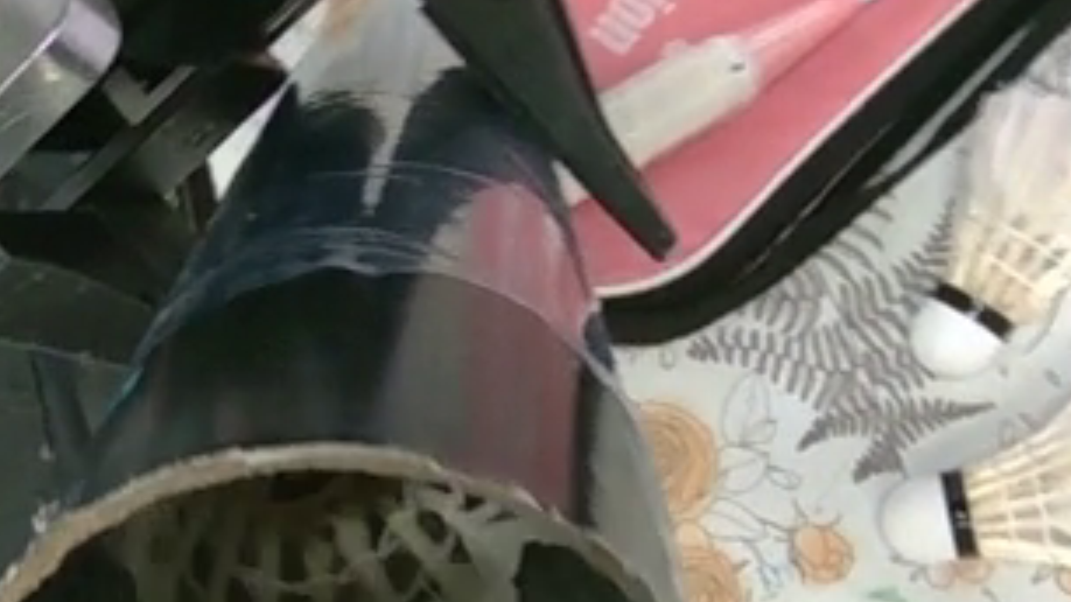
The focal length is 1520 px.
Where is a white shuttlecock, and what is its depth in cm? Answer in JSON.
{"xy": [1065, 201], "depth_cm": 42.7}
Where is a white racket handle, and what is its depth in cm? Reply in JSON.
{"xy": [673, 103], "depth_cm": 46.3}
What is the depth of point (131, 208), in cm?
29.2
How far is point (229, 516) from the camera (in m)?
0.17
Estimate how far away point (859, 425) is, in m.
0.47
